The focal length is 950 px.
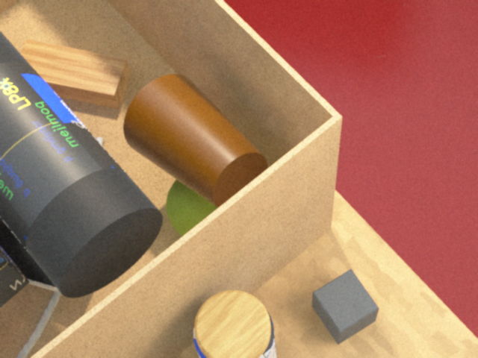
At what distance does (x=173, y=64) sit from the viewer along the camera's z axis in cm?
92.7

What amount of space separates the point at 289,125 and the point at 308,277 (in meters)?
0.16

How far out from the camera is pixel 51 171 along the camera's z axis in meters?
0.64

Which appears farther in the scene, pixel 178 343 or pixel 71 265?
pixel 178 343

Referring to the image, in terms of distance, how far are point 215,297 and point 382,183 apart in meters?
1.01

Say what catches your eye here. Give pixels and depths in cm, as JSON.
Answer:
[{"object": "jar", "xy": [234, 327], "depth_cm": 71.1}]

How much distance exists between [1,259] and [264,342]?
19.9cm

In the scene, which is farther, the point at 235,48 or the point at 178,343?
the point at 178,343

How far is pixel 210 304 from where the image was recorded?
2.360 feet

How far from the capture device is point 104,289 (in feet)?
2.79

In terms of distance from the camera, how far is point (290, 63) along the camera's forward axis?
1795 mm

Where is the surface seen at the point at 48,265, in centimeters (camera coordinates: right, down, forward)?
(-12.7, 5.8, 63.8)

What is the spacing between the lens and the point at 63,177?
0.64 meters

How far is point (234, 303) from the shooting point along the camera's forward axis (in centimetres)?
71.9

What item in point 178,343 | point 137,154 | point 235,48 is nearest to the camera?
point 235,48

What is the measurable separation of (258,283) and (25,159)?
0.27 metres

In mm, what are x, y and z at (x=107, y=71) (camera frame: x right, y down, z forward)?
(-126, -102, 910)

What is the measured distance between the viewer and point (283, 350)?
82.4 centimetres
